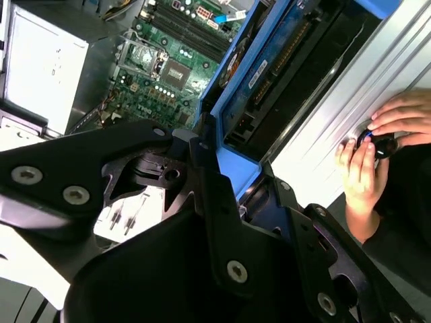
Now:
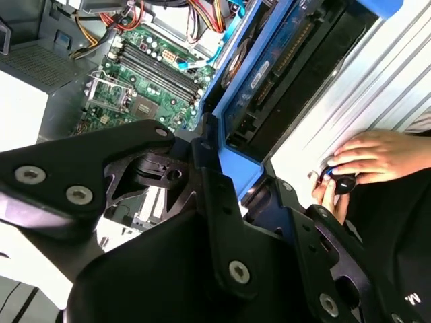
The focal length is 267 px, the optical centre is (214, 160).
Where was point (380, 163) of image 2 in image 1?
[426, 122]
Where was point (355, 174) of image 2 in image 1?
[396, 136]
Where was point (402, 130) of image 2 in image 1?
out of view
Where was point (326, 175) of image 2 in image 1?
[365, 138]
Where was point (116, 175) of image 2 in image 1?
on the gripper
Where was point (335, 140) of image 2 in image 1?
[373, 102]
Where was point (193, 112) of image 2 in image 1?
hidden
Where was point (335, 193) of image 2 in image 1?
[375, 157]
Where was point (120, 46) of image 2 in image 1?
[153, 3]
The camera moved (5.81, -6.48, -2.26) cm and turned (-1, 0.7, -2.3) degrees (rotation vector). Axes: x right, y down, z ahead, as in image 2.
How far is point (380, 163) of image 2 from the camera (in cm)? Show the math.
Match in image 1: (426, 122)
Lens distortion: small
Corrected for the turn = (426, 122) rotated by (1, -0.7, 2.3) degrees = (423, 126)
Parallax in x = 423 - 380 = 43 px
Pixels from centre = 423 - 214 = 209 px
Depth = (focal length * move right - pixels from centre * move ahead) / parallax = (267 * 5.81 - 209 * (-2.26)) / 43 = (1551.27 - (-472.34)) / 43 = 2023.61 / 43 = 47.1 cm
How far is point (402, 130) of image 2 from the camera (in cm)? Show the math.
Match in image 1: out of view, so can't triangulate
Depth by eye: about 49.4 cm
